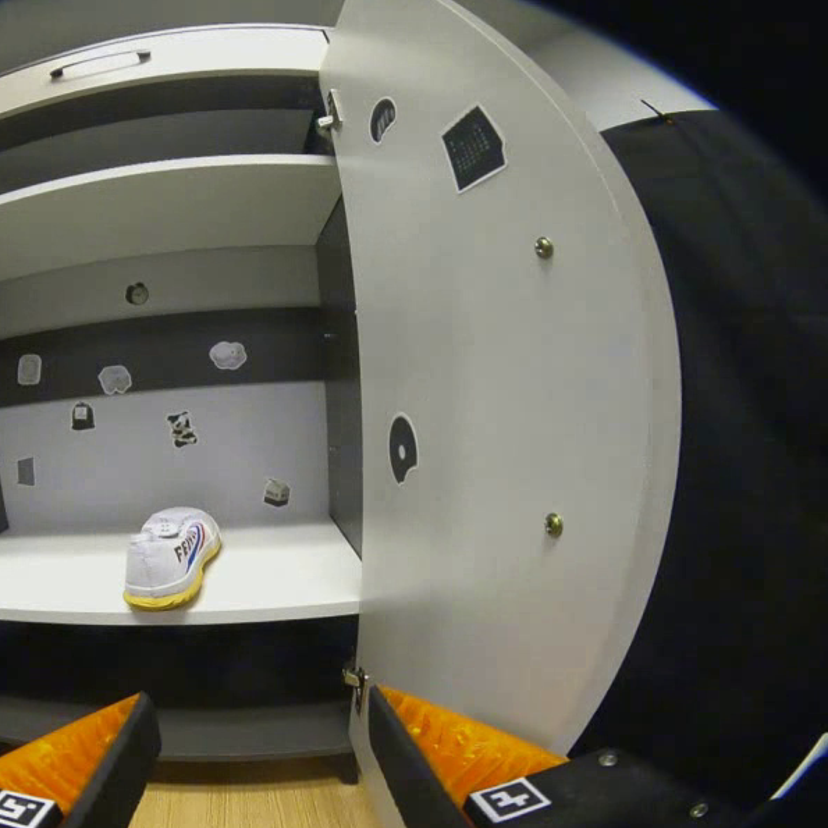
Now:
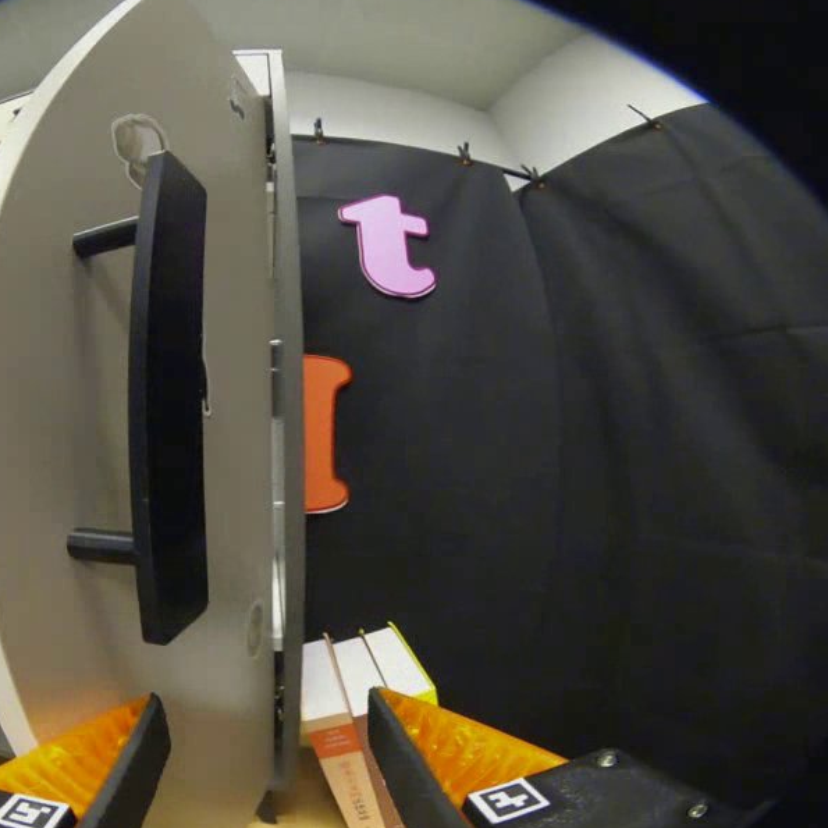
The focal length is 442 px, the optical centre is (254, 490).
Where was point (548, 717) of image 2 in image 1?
hidden
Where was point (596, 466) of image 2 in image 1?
hidden
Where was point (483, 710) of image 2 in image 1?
hidden
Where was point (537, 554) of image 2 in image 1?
hidden
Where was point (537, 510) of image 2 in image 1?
hidden
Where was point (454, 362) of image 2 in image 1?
hidden
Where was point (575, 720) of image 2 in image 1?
hidden
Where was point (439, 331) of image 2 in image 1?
hidden
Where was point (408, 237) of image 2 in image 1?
hidden
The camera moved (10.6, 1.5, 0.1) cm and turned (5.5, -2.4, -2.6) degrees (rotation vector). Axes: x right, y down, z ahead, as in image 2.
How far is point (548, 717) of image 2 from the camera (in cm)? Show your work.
Match in image 1: hidden, so can't triangulate
Depth by eye: about 79.9 cm
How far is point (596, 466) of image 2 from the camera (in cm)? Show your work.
Match in image 1: hidden, so can't triangulate
Depth by eye: about 76.2 cm
